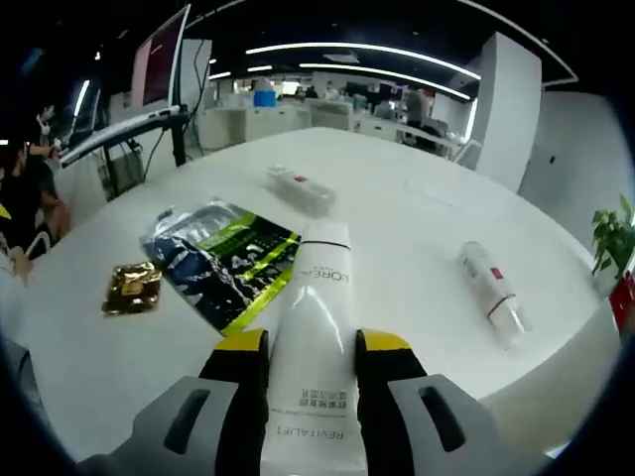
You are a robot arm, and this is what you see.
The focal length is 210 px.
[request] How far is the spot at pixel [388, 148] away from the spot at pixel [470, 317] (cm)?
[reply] Close to 68.6 centimeters.
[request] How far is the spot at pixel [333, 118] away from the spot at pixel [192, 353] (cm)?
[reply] Close to 193.2 centimeters.
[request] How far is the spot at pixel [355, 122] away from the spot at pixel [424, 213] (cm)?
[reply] Close to 204.2 centimeters.
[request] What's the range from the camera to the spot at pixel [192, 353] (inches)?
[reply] The depth is 4.1 inches.
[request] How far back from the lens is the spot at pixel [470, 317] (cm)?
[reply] Estimated at 13.9 centimeters.
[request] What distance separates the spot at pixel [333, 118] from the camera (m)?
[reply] Estimated at 1.638 meters.
